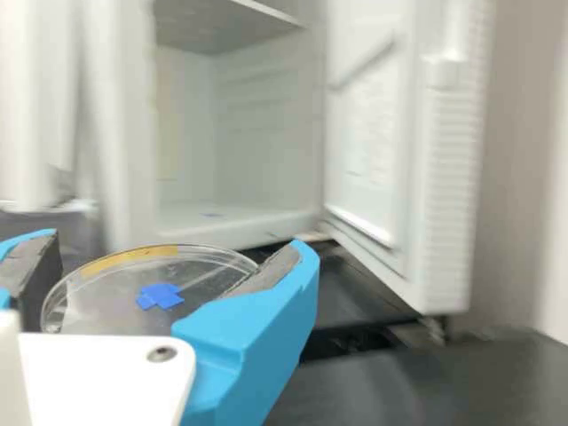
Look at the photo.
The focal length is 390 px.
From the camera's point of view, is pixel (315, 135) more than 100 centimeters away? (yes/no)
no
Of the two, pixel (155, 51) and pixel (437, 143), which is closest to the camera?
pixel (437, 143)
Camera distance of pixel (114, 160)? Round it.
39 centimeters
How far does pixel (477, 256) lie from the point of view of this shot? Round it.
40 centimeters
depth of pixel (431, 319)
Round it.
38 centimeters
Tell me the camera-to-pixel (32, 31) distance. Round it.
36 centimeters
